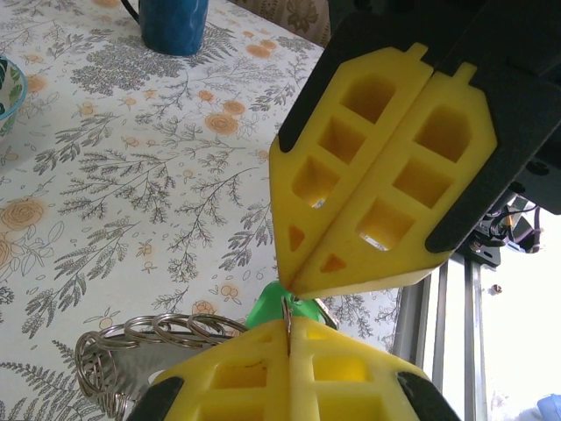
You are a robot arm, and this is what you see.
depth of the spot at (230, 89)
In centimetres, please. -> 46.1 centimetres.
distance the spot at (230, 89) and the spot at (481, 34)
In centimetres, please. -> 42.7 centimetres.
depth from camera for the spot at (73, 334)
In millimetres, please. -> 222 millimetres.
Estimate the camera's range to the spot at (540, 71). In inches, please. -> 2.6 inches.
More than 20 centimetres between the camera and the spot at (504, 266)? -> Yes.
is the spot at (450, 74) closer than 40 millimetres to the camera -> No.
